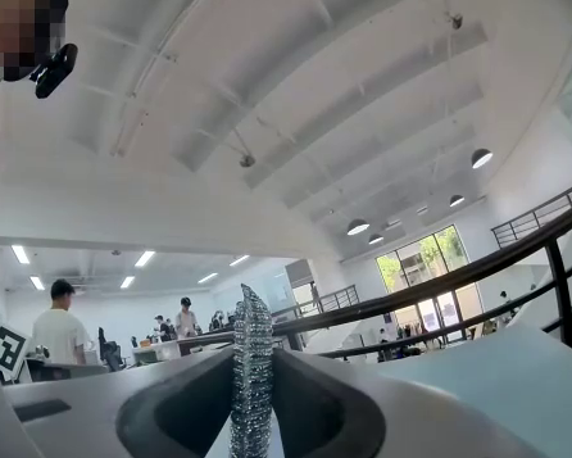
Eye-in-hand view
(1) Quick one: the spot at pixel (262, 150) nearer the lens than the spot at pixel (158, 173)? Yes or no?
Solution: no
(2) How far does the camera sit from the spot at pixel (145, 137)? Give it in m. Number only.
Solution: 2.28
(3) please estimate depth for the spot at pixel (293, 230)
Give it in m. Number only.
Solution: 5.40
